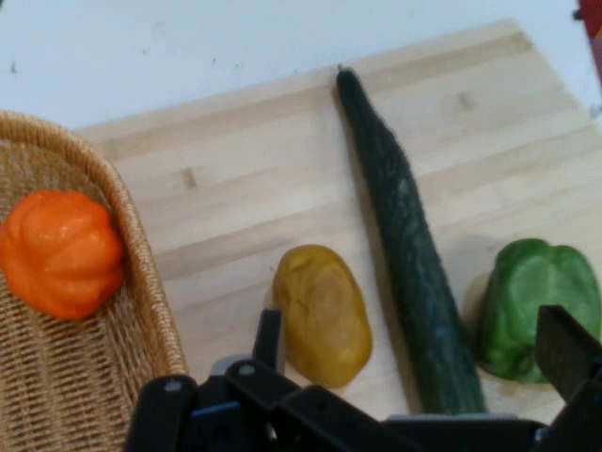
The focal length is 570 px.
Estimate the real-world distance between the surface at column 183, row 298 and the surface at column 135, row 138. -> 15.6 cm
Camera-to-surface at column 69, row 179 range? -> 41.8 cm
Looking at this photo, what's the depth of the surface at column 135, row 138? -> 48.3 cm
Distance of the surface at column 116, row 140 relative to the surface at column 273, row 66? -> 16.7 cm
